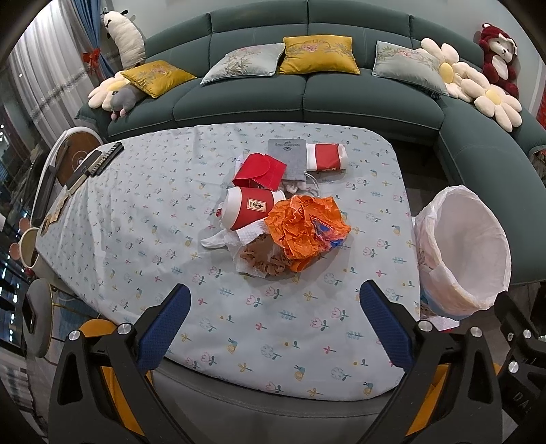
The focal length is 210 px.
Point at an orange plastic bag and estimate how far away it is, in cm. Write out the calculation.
Position in the image: (307, 225)
Endpoints: (290, 198), (322, 252)
Span in the image = √((322 − 290)² + (252 − 198)²) = 63 px
True span ≈ 8.2 cm
Distance from the camera = focal length × true span / span in the image = 210 × 8.2 / 63 = 27.3 cm
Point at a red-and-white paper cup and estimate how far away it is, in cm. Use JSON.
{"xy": [323, 156], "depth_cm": 39.0}
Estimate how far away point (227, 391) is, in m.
0.214
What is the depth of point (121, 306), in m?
0.286
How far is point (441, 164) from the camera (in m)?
0.758
